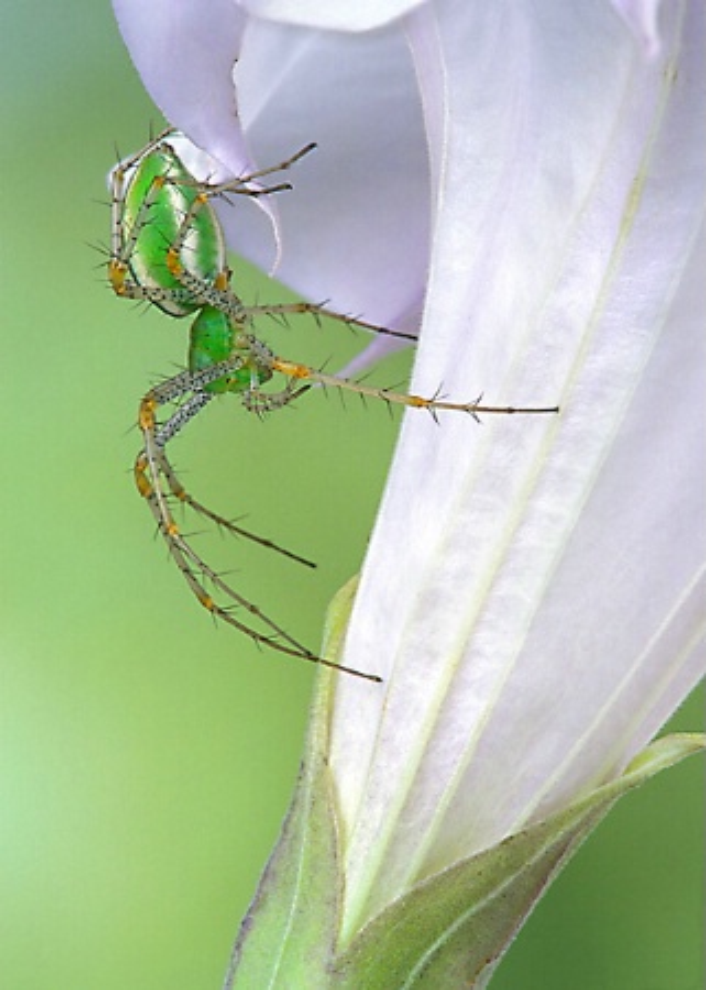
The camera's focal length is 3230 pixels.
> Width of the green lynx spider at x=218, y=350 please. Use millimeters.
28 millimeters
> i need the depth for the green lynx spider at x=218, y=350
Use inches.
8.9 inches
